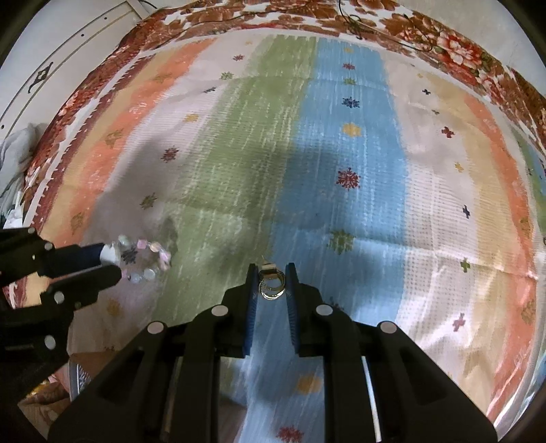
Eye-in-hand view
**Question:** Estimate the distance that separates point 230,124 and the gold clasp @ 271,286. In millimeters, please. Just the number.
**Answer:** 184

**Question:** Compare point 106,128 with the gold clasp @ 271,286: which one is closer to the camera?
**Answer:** gold clasp @ 271,286

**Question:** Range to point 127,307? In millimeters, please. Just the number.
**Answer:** 154

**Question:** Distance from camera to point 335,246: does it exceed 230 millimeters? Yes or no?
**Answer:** no

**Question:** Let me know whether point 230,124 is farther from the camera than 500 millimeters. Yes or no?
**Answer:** no

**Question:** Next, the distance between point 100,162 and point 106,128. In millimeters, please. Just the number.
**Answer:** 91

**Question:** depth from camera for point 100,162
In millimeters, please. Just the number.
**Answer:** 223

